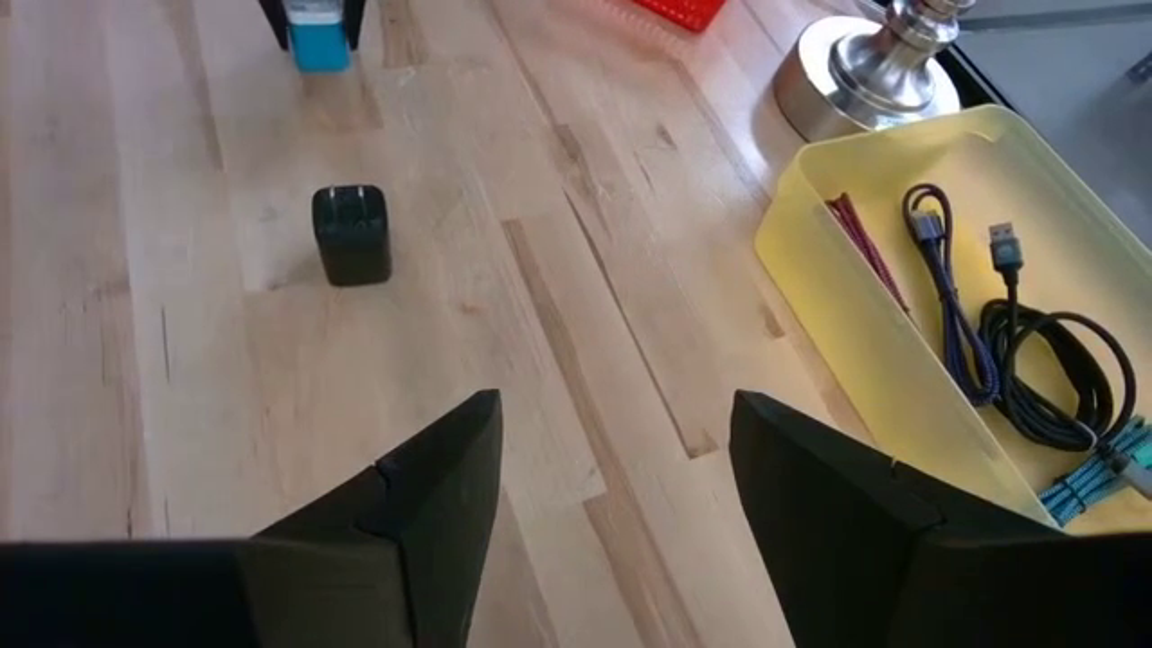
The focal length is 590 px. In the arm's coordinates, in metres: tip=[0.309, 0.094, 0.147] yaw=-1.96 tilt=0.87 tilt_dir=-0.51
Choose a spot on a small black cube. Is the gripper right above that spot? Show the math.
Small black cube: at (350, 209)
Going straight down, the gripper lands at: (543, 549)
Gap right in the picture ≈ -0.094 m
Gap up in the picture ≈ 0.134 m
Picture right, in the arm's axes = (cos(yaw), sin(yaw)) = (cos(-1.96), sin(-1.96)) = (-0.379, -0.925)
Picture up, in the arm's axes = (-sin(yaw), cos(yaw)) = (0.925, -0.379)
Move = gap right · picture right + gap up · picture up = -0.094 · (-0.379, -0.925) + 0.134 · (0.925, -0.379) = (0.160, 0.036) m
Goal = tip + move = (0.309, 0.094) + (0.160, 0.036) = (0.469, 0.130) m
Distance to move = √(0.160² + 0.036²) = 0.164 m
Lined up (within 0.02 m)? 0.164 ≥ 0.02, so no
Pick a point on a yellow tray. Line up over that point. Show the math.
Yellow tray: at (974, 152)
Going straight down, the gripper lands at: (543, 549)
Gap right in the picture ≈ 0.281 m
Gap up in the picture ≈ 0.253 m
Picture right, in the arm's axes = (cos(yaw), sin(yaw)) = (cos(-1.96), sin(-1.96)) = (-0.379, -0.925)
Picture up, in the arm's axes = (-sin(yaw), cos(yaw)) = (0.925, -0.379)
Move = gap right · picture right + gap up · picture up = 0.281 · (-0.379, -0.925) + 0.253 · (0.925, -0.379) = (0.128, -0.356) m
Goal = tip + move = (0.309, 0.094) + (0.128, -0.356) = (0.437, -0.262) m
Distance to move = √(0.128² + (-0.356)²) = 0.378 m
Lined up before the move (within 0.02 m)? 0.378 ≥ 0.02, so no
